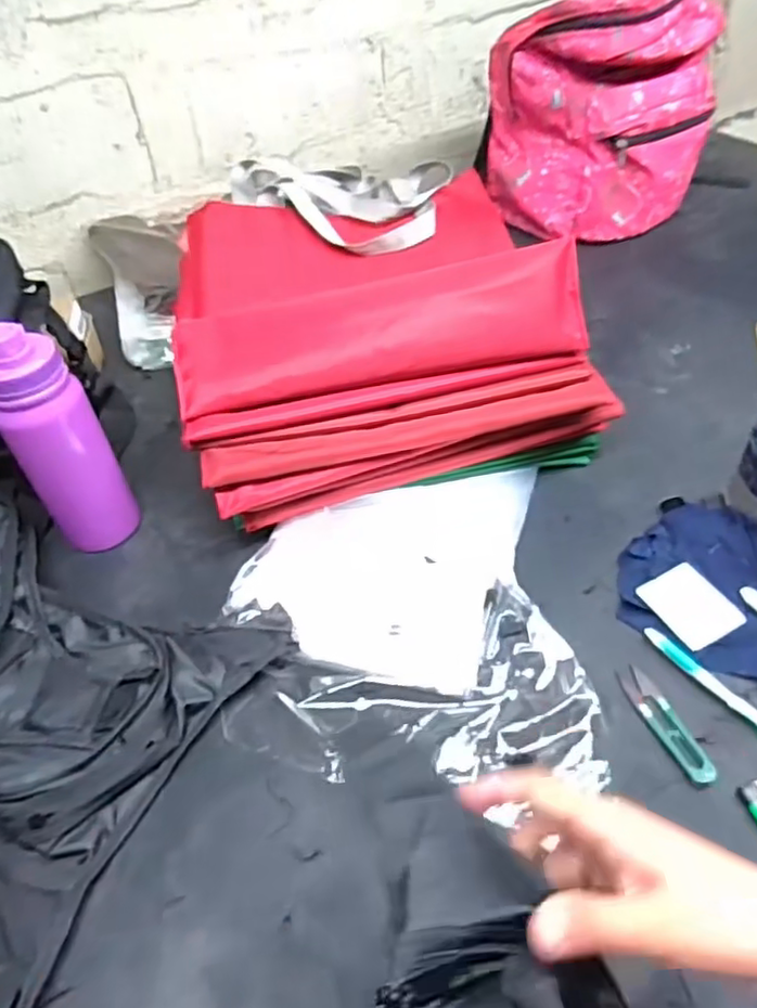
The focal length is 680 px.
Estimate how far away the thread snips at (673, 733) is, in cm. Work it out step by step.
Edges: (625, 670), (710, 785)
Real size ≈ 10.8 cm
Apparent size = √((710 − 625)² + (785 − 670)²) = 143 px
Depth = focal length × real size / apparent size = 680 × 10.8 / 143 = 51.4 cm
